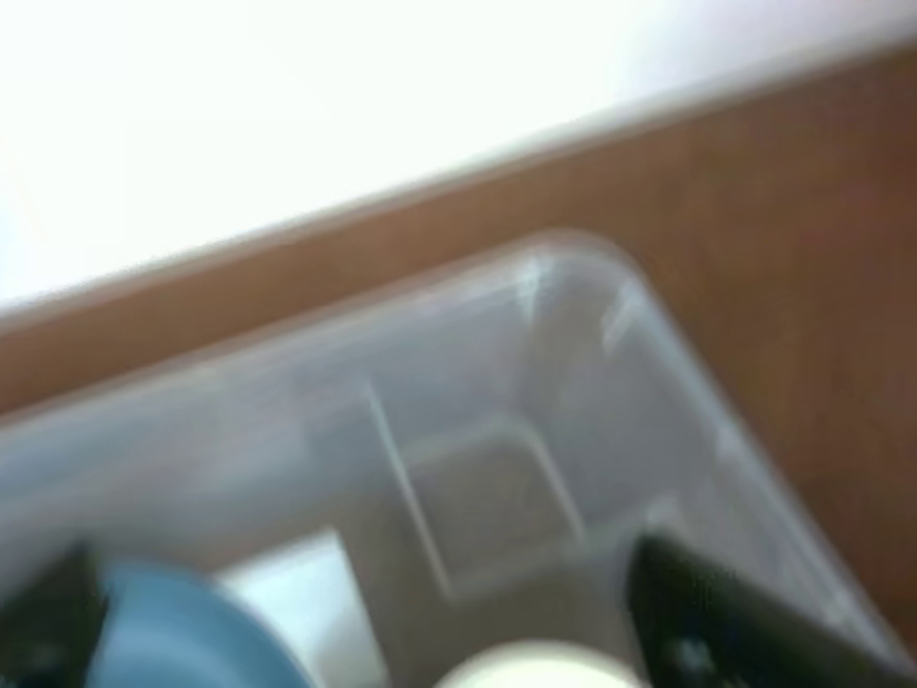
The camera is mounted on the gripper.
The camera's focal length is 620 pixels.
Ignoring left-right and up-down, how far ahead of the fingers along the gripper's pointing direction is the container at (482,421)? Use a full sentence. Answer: The approach depth from the fingertips to the container at (482,421) is about 21.0 centimetres.
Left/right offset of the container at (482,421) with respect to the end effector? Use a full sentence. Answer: The arm's lateral step to align the jaws with the container at (482,421) is 5.9 centimetres to the right.
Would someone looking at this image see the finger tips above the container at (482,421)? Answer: No.
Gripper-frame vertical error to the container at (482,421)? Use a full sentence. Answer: The gripper's vertical error to the container at (482,421), expressed in its own frame, is 11.1 centimetres down.
